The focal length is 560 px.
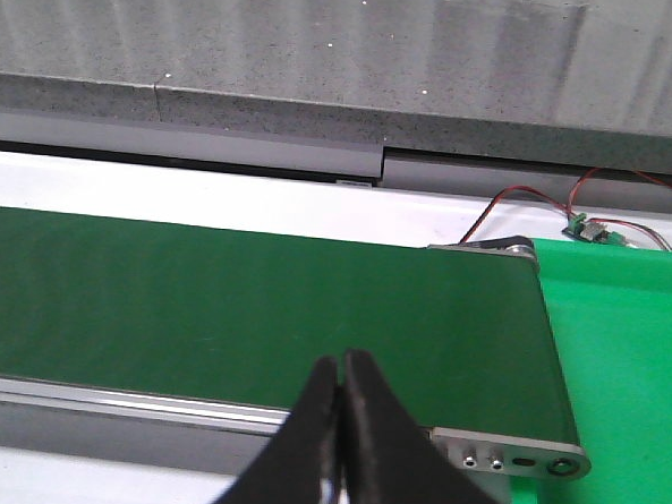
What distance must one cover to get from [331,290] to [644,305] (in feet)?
0.884

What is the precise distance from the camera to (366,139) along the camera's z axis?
0.541m

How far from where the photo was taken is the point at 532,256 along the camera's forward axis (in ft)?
1.309

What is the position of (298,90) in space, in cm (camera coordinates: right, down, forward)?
(-3.7, -15.9, 54.6)

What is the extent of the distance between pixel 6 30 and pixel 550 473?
71.3 centimetres

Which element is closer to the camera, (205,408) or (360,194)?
(205,408)

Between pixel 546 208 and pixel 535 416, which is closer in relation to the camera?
pixel 535 416

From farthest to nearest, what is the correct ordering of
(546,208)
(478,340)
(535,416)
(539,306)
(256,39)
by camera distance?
(256,39) → (546,208) → (539,306) → (478,340) → (535,416)

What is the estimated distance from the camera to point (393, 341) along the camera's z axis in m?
0.334

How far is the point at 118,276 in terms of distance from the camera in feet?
1.208

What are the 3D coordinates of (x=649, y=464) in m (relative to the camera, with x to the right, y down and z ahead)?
(0.192, 0.130, 0.346)

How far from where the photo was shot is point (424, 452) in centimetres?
7.7

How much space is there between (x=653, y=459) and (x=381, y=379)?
1.086ft

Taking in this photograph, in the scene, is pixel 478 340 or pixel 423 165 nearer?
pixel 478 340

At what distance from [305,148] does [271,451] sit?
51.6 centimetres

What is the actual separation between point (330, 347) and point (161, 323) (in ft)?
0.337

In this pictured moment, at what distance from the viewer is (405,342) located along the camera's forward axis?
33.4 cm

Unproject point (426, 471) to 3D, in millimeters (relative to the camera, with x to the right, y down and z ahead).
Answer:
(12, 28, 72)

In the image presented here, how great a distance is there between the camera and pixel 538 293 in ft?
1.214

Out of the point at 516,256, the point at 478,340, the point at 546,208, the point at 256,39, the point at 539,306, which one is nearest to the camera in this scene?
the point at 478,340

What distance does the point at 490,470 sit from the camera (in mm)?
290

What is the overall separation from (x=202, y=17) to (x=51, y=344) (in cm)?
52.1

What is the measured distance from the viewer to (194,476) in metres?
0.335
